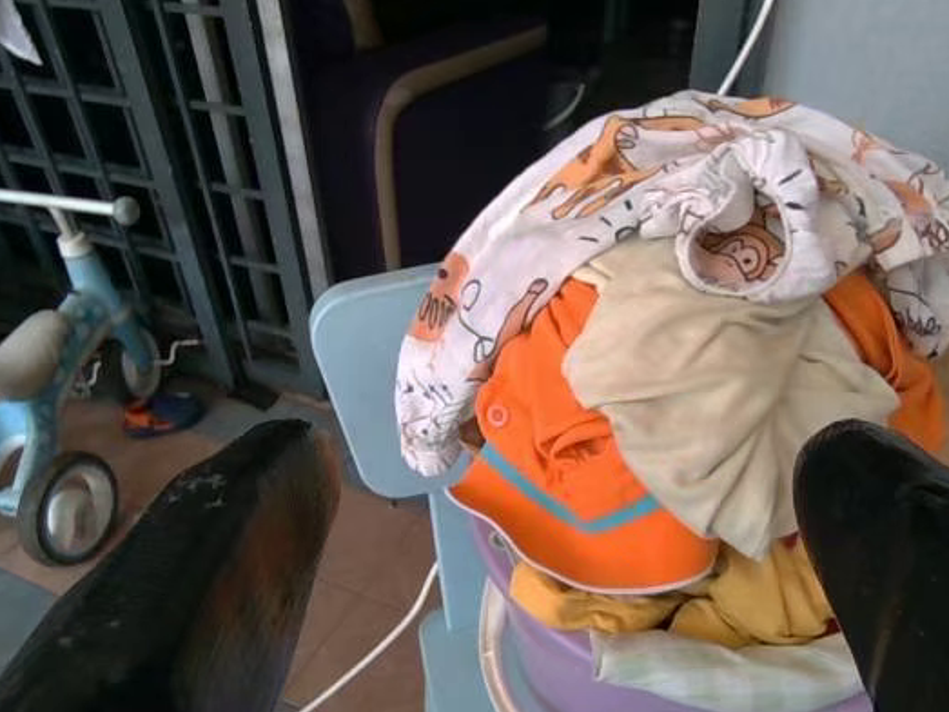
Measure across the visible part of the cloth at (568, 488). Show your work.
Actual size: about 13.5 cm
Edge pixels: (503, 353), (619, 592)
Apparent size = sqrt((619 - 503)^2 + (592 - 353)^2) = 266 px
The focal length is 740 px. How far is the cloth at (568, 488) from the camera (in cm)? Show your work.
Depth = focal length * actual size / apparent size = 740 * 13.5 / 266 = 37.6 cm
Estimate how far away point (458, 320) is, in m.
0.437
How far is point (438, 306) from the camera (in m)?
0.471
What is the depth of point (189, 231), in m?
1.223
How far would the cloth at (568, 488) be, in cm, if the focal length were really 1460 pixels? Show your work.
Depth = focal length * actual size / apparent size = 1460 * 13.5 / 266 = 74.1 cm
